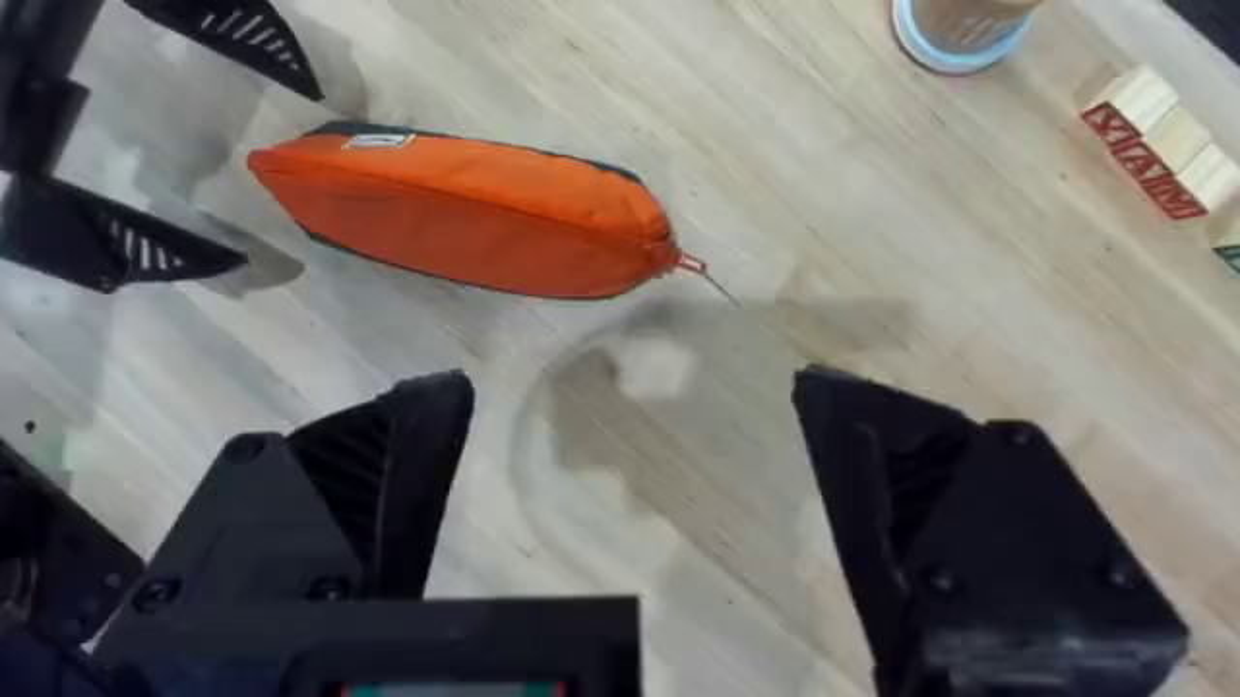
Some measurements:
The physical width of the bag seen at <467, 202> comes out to 3.2 in.
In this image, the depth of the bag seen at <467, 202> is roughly 14.3 in.
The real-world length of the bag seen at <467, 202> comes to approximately 9.3 in.
